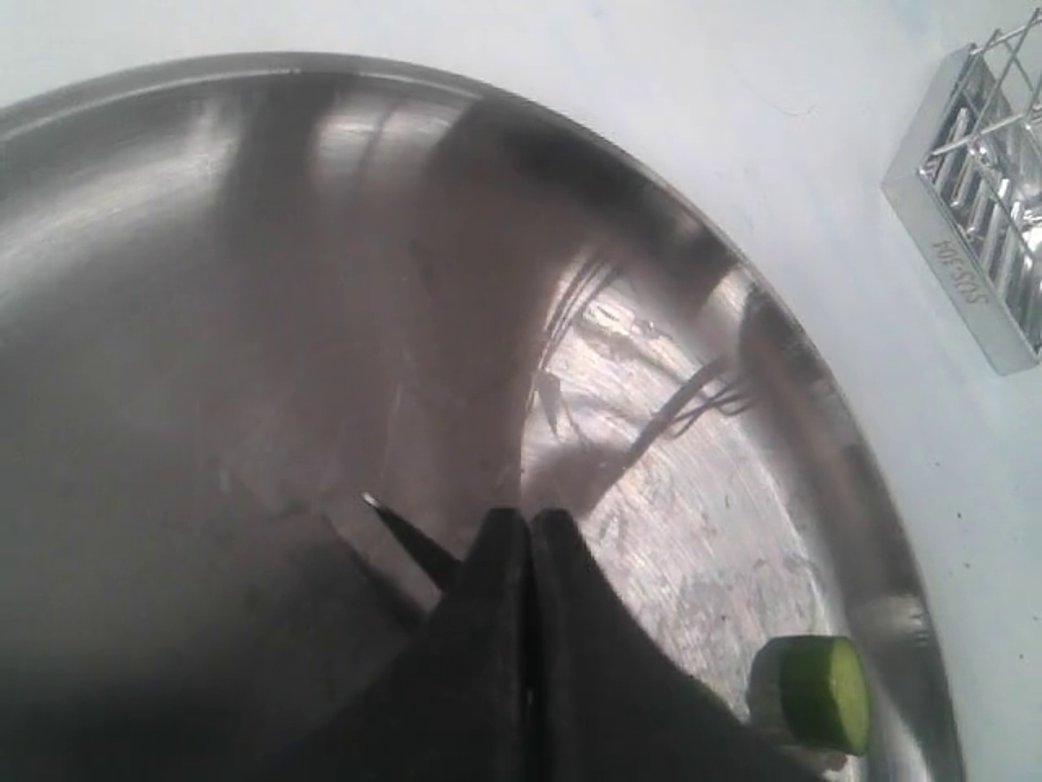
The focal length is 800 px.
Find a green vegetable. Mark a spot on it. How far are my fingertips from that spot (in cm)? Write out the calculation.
Where the fingertips would meet: at (529, 567), depth ≈ 12.0 cm
Green vegetable: at (823, 688), depth ≈ 18.3 cm
Forward = object depth − fingertip depth = 18.3 − 12.0 = 6.3 cm
Right of the fingertips ≈ 6.7 cm
Down from the fingertips ≈ 4.4 cm
Distance = √(forward² + right² + down²) = √(6.3² + 6.7² + 4.4²) = 10.2 cm
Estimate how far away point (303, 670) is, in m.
0.125
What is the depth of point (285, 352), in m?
0.139
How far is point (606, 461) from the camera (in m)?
0.177
